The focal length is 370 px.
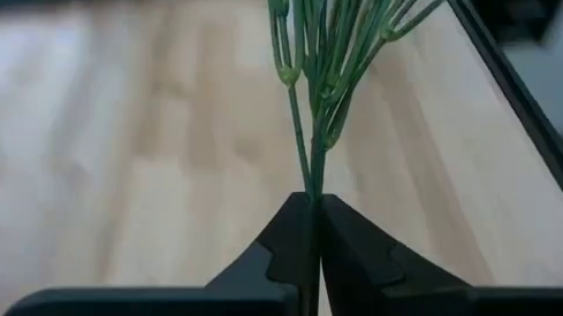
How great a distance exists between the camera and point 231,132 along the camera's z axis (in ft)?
1.054

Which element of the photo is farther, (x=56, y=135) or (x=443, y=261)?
(x=56, y=135)

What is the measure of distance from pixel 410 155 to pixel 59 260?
0.272 meters

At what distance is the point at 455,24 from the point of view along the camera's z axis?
380 millimetres

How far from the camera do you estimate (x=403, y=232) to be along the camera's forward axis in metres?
0.251

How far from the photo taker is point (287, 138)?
0.312 metres

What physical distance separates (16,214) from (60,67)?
0.179 meters

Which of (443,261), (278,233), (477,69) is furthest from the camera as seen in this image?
(477,69)

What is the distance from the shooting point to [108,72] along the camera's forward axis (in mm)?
385

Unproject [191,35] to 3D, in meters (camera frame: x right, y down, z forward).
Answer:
(-0.100, -0.138, 0.411)

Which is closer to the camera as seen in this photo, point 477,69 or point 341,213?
point 341,213

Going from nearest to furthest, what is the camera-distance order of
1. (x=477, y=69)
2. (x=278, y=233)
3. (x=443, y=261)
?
(x=278, y=233) → (x=443, y=261) → (x=477, y=69)

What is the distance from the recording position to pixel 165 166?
30.7cm

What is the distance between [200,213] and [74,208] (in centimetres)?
10.5

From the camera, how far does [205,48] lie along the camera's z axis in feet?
1.292

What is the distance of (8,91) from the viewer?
1.249 ft

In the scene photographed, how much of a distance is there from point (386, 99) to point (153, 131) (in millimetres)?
208

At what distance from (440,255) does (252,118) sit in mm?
183

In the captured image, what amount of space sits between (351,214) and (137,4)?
0.472 meters

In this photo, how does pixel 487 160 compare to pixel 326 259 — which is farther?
pixel 487 160

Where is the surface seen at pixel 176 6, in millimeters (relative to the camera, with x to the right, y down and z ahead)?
(-130, -188, 452)

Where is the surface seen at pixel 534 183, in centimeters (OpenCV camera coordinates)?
(18.0, 1.8, 26.4)

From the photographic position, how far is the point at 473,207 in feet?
0.847
